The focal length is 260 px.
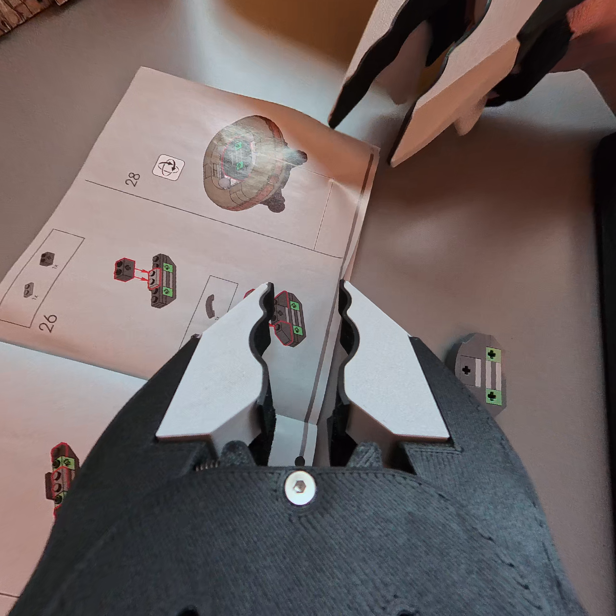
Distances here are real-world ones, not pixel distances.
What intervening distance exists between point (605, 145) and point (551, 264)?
0.417ft

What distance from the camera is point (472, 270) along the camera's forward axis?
17.9 centimetres

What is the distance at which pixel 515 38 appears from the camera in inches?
4.35

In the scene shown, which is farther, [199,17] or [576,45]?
[199,17]

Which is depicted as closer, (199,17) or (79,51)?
(79,51)

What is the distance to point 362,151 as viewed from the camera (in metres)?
0.189

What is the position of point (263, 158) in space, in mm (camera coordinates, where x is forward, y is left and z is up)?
(176, 30, 102)

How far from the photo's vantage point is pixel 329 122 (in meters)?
0.165

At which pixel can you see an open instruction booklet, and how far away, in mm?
[200, 233], 157 mm

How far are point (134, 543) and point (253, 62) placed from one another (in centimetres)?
27.0

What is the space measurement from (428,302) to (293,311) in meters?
0.089

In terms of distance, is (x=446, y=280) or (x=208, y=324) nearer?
(x=208, y=324)

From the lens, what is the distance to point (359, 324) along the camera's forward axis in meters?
0.100

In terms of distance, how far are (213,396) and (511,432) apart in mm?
179

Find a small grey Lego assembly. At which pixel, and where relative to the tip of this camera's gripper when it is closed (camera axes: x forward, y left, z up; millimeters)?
(480,376), offset (-2, -101, -54)

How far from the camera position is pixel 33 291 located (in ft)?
0.449

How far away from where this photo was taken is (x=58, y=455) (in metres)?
0.118

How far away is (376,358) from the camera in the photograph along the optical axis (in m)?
0.085

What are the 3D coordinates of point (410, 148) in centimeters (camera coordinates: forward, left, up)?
(13.7, -5.4, 8.5)
